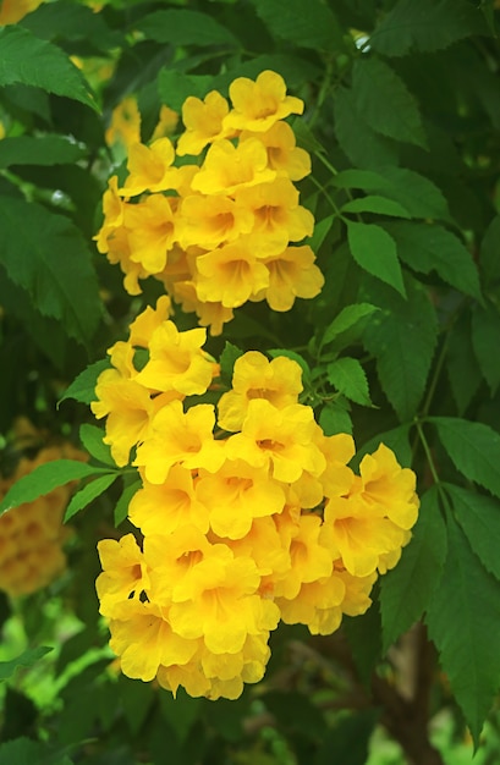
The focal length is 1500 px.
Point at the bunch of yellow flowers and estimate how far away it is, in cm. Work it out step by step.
Position in the image: (235, 512)
Edge pixels: (165, 296), (261, 677)
Size in pixels = sqrt((261 - 165)^2 + (677 - 296)^2) = 393 px
Real size ≈ 17.0 cm
Distance = focal length * real size / size in pixels = 1500 * 17.0 / 393 = 64.9 cm
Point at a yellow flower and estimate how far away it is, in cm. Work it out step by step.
Position in the image: (180, 441)
Edge pixels: (136, 464), (214, 423)
Size in pixels = sqrt((214 - 136)^2 + (464 - 423)^2) = 88 px
Real size ≈ 3.8 cm
Distance = focal length * real size / size in pixels = 1500 * 3.8 / 88 = 64.8 cm
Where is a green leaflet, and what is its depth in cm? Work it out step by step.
Position in the image: (415, 572)
Edge pixels: (384, 653), (437, 488)
Size in pixels = sqrt((437 - 384)^2 + (653 - 488)^2) = 173 px
Real size ≈ 8.1 cm
Distance = focal length * real size / size in pixels = 1500 * 8.1 / 173 = 70.2 cm
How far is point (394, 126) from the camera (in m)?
0.763
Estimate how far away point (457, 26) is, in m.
0.769
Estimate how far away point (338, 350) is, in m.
0.709
